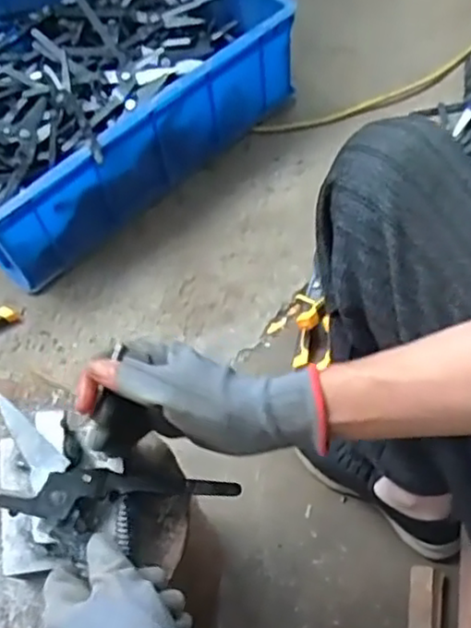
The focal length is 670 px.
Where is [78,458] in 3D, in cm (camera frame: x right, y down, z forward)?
(-10.3, 9.8, 44.6)

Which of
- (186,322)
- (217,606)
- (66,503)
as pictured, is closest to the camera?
(66,503)

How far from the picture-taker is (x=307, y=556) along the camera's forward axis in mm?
731

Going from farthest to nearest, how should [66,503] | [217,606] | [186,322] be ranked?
1. [186,322]
2. [217,606]
3. [66,503]

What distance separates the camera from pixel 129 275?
0.943 metres

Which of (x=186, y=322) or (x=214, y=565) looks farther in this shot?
(x=186, y=322)

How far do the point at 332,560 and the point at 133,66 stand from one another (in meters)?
0.671

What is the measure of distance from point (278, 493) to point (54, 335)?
360mm

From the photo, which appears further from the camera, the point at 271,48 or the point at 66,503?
the point at 271,48

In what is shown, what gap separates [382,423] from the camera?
394 millimetres

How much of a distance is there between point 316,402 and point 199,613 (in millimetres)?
430

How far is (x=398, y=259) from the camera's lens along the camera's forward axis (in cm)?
41.6

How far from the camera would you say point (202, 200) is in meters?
1.002

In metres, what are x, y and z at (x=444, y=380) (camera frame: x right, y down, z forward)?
(0.121, 0.039, 0.374)

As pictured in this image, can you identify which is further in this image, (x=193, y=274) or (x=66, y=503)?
(x=193, y=274)

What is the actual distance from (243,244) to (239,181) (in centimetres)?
11.1

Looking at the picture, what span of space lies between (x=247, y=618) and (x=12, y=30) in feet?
2.784

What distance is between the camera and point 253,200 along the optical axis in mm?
987

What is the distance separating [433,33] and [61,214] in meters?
0.735

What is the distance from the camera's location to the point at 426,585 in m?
0.679

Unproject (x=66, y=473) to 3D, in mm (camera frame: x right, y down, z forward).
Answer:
(-106, 103, 426)

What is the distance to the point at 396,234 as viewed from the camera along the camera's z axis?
413 mm

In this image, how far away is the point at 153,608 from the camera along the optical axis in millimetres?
346
